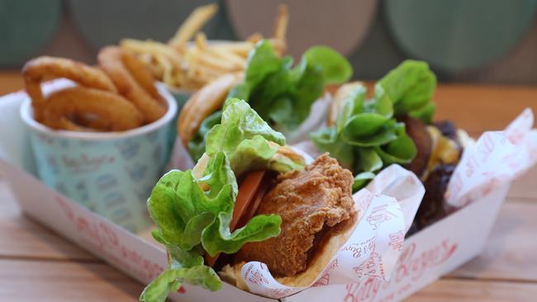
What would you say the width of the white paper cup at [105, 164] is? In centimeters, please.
9.8 cm
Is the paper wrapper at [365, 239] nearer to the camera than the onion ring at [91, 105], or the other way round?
the paper wrapper
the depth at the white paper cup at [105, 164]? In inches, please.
26.1 in
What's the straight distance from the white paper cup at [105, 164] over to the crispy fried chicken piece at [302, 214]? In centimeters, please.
19.1 cm
